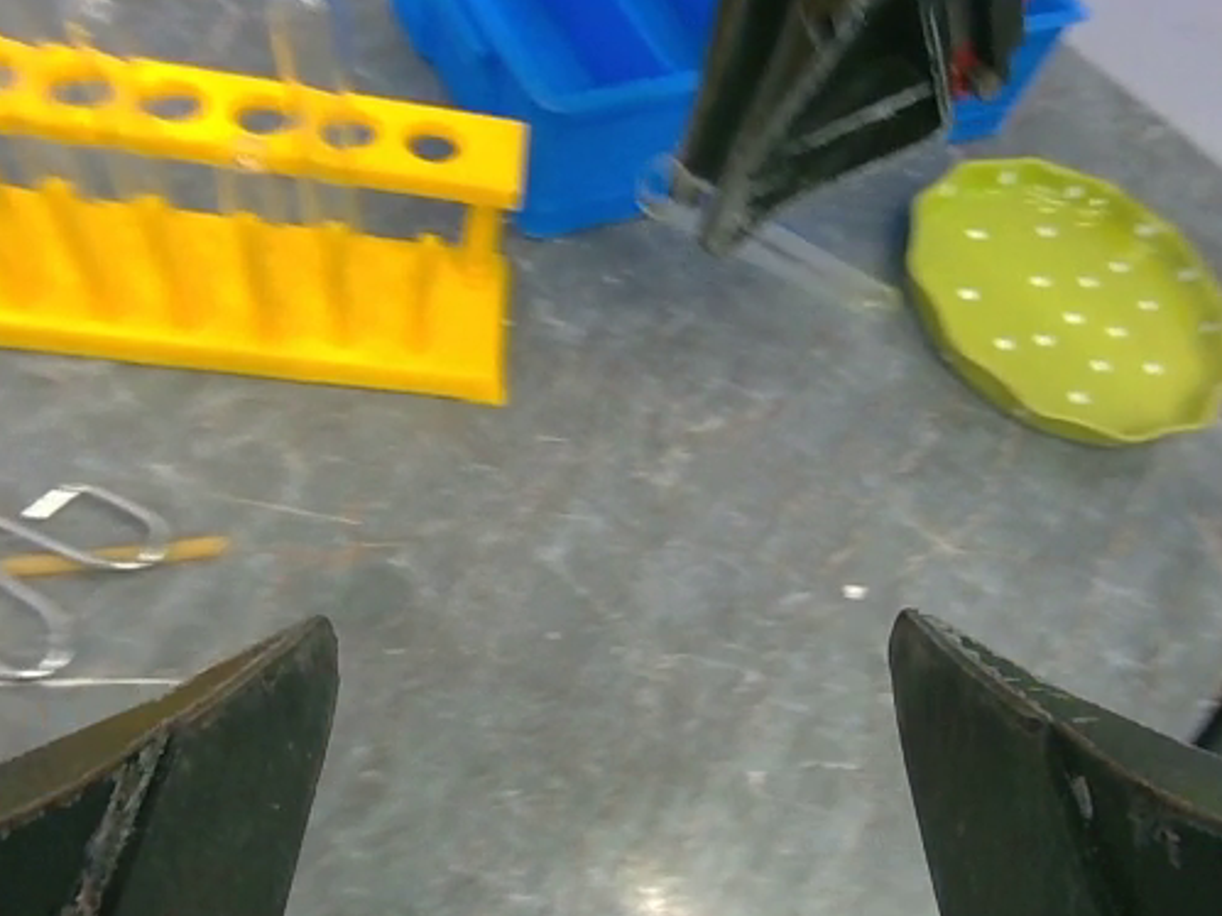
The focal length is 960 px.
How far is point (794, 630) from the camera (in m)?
0.41
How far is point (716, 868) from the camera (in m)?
0.36
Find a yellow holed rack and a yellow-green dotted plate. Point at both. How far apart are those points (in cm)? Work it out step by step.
Yellow holed rack: pixel (57, 270), depth ≈ 39.0 cm
Yellow-green dotted plate: pixel (1064, 297), depth ≈ 53.4 cm
Gap in the image plane ≈ 47.9 cm
Depth gap = 53.4 − 39.0 = 14.4 cm
Distance = √(gap in the image plane² + depth gap²) = √(47.9² + 14.4²) = 50.0 cm
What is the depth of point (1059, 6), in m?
0.54
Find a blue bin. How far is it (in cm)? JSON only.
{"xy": [569, 33], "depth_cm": 54.2}
